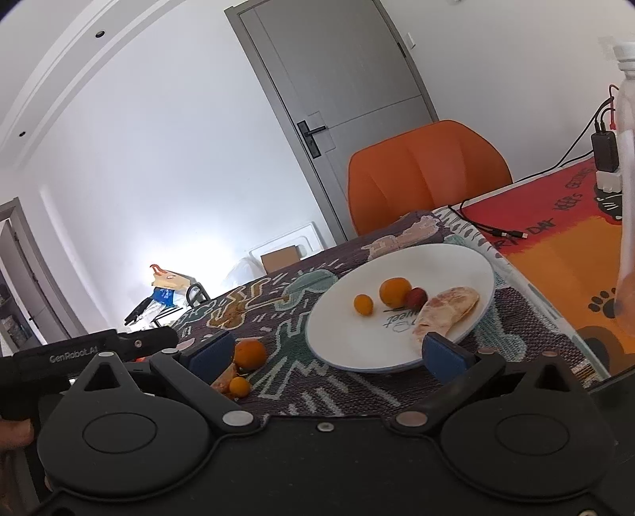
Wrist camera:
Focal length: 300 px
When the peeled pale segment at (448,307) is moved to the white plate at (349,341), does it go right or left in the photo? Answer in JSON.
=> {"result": "left"}
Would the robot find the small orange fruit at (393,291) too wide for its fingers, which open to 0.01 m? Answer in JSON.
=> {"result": true}
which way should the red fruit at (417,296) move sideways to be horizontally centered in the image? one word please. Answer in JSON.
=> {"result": "left"}
